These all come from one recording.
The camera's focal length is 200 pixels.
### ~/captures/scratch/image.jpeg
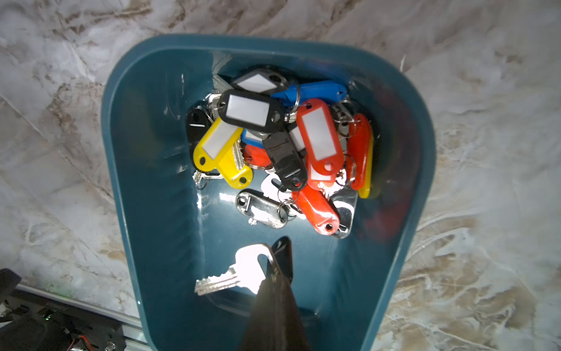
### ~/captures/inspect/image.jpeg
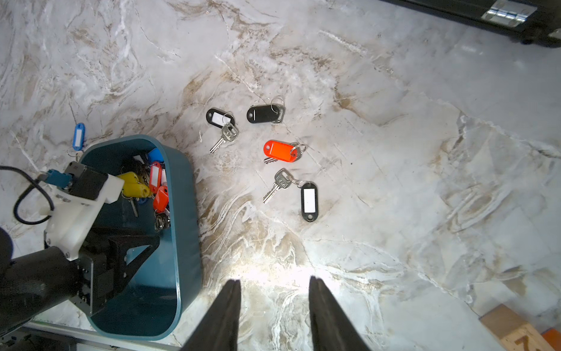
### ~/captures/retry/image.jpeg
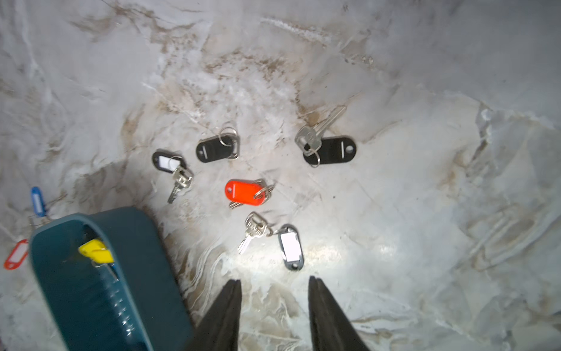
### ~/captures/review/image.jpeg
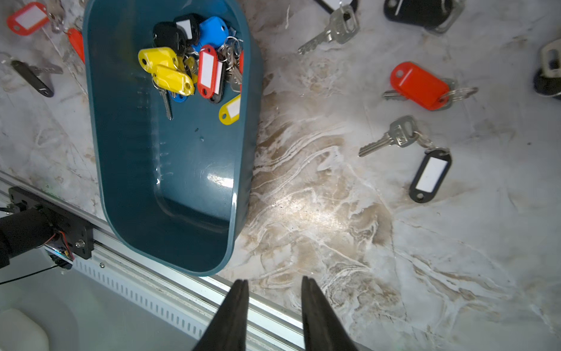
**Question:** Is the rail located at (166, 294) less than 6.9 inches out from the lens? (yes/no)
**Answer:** no

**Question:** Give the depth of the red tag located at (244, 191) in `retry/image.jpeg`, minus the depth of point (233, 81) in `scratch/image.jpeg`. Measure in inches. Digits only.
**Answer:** 3.6

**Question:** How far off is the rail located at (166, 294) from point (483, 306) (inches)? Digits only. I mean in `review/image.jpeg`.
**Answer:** 16.2

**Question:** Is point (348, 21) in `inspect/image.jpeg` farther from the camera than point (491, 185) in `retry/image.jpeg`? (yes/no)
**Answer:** yes

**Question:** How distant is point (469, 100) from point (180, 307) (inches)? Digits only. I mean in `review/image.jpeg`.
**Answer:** 17.2

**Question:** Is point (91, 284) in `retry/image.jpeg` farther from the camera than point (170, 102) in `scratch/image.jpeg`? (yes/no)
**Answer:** yes

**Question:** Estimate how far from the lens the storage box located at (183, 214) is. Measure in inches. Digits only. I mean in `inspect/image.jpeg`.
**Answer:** 10.4

